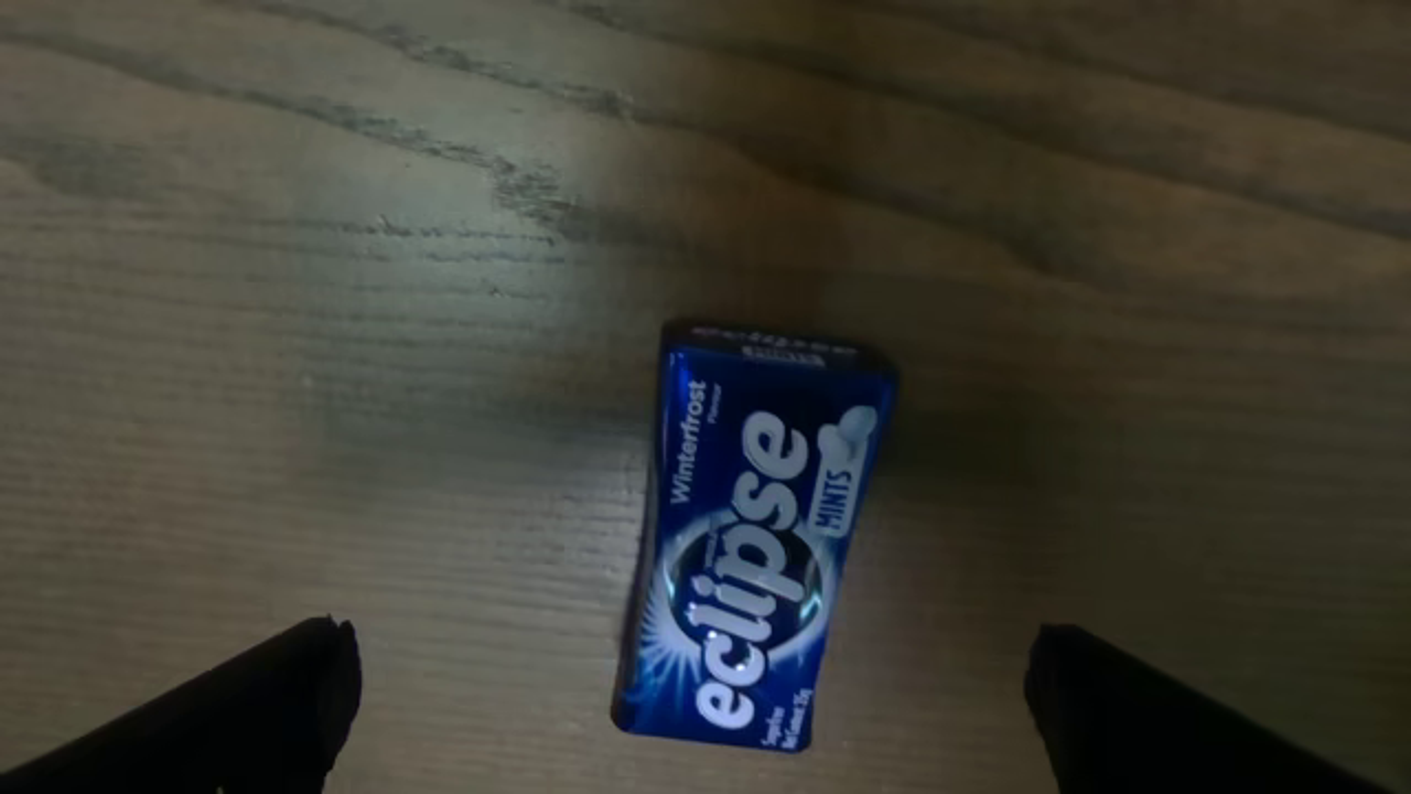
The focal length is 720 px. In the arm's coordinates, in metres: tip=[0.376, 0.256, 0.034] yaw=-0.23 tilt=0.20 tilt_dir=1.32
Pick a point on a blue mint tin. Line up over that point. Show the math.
Blue mint tin: pixel (755, 537)
Going straight down, the gripper lands at: (704, 553)
Offset right in the picture ~ 0.007 m
Offset up in the picture ~ 0.004 m
Picture right, in the arm's axes = (cos(yaw), sin(yaw)) = (cos(-0.23), sin(-0.23)) = (0.974, -0.228)
Picture up, in the arm's axes = (-sin(yaw), cos(yaw)) = (0.228, 0.974)
Move = offset right * picture right + offset up * picture up = 0.007 * (0.974, -0.228) + 0.004 * (0.228, 0.974) = (0.008, 0.002) m
New position = tip + move = (0.376, 0.256) + (0.008, 0.002) = (0.384, 0.258) m
Distance to move = sqrt(0.008**2 + 0.002**2) = 0.008 m
Already lined up (within 0.02 m)? 0.008 < 0.02, so yes
